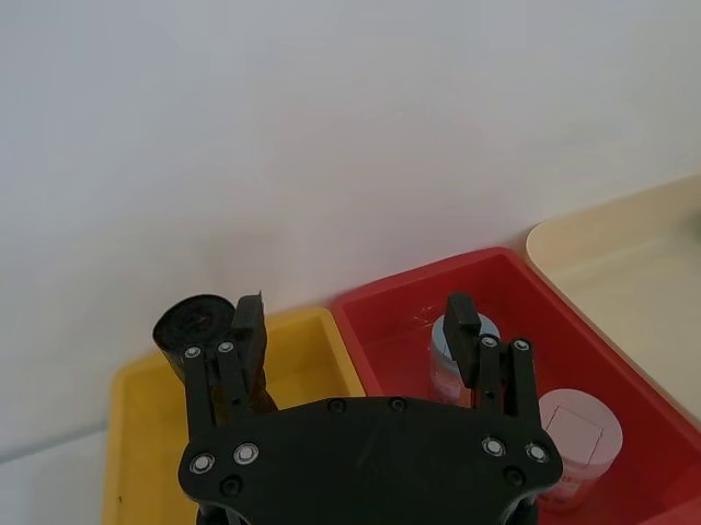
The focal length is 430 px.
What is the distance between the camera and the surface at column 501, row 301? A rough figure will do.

around 17 inches

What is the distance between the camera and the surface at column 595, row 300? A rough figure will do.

around 17 inches

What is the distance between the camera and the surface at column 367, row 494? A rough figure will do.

around 4 inches

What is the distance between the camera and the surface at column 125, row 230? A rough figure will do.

around 12 inches

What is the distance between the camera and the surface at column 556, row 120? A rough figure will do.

around 14 inches

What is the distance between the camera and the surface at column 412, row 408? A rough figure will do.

around 4 inches

